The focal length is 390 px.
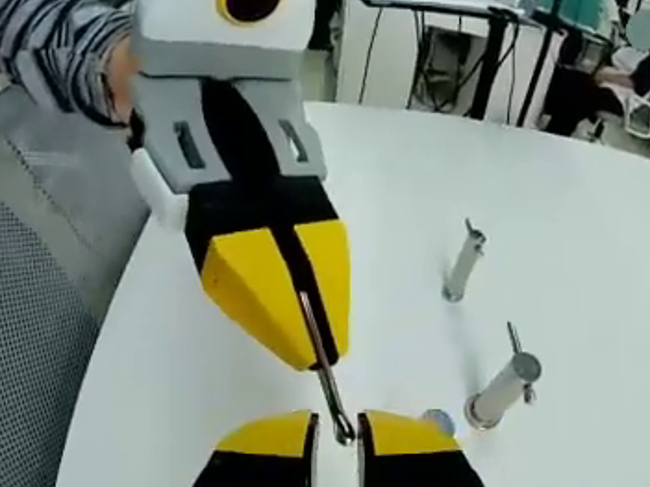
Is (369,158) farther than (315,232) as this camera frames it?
Yes

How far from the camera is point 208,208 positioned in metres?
0.120

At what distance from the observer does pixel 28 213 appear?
230 millimetres

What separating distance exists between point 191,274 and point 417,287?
178mm

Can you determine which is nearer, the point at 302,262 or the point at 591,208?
the point at 302,262

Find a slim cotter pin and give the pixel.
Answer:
(330, 395)

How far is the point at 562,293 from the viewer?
30.6cm

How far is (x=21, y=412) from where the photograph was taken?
18.6 cm

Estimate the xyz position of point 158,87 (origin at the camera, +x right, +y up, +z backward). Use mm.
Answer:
(-67, 63, -140)

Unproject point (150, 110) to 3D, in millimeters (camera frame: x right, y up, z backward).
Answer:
(-66, 51, -133)

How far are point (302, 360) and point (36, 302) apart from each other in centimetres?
23.0

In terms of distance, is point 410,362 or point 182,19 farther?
point 410,362

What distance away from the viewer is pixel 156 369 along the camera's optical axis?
234 mm

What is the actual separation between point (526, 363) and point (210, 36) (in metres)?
0.217

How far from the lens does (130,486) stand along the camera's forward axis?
0.175m

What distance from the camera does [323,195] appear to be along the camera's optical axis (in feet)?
0.480

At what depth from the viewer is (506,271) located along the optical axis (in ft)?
1.057

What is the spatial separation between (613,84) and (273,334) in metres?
2.522
